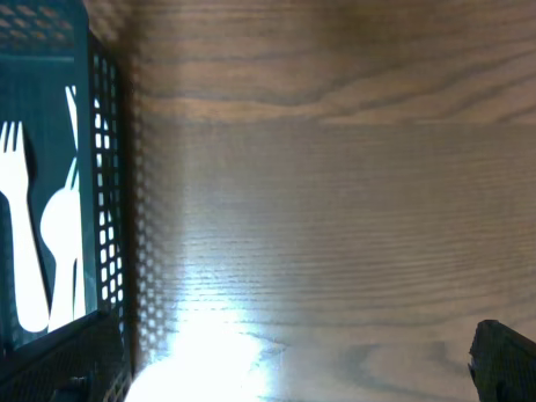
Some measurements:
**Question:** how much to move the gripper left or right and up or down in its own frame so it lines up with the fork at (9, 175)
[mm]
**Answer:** left by 210 mm, down by 22 mm

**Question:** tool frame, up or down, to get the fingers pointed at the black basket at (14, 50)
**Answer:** up

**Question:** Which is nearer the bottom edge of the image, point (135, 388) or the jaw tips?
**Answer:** point (135, 388)

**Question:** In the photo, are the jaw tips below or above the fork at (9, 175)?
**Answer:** below

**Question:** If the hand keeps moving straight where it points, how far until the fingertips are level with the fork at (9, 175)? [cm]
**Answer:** 18.6 cm

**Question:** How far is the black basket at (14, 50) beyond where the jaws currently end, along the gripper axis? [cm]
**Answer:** 21.3 cm

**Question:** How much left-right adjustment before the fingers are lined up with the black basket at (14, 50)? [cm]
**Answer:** left by 19.9 cm

